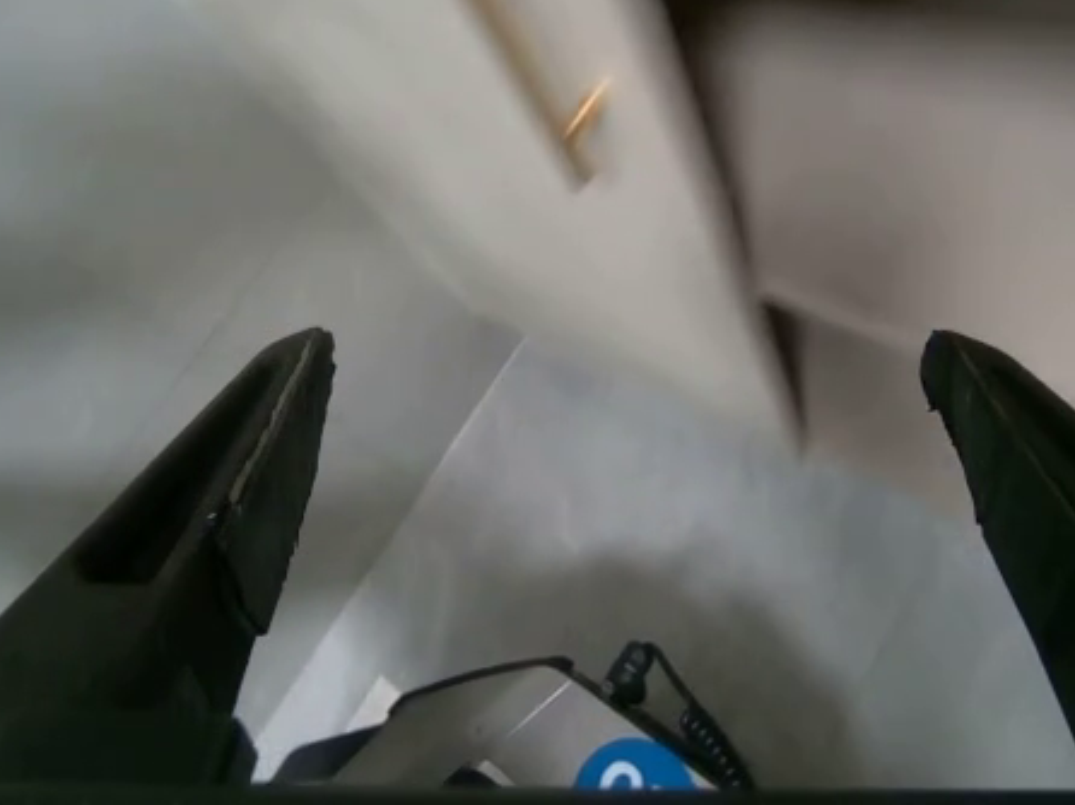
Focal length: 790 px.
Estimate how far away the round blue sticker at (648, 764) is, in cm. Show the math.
True size ≈ 7.6 cm
Edge pixels: (584, 764), (683, 764)
Apparent size = 683 - 584 = 99 px
Distance from the camera = focal length × true size / apparent size = 790 × 7.6 / 99 = 60.6 cm
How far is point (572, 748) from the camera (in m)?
0.617
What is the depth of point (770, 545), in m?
0.860
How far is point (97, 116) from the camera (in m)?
0.571
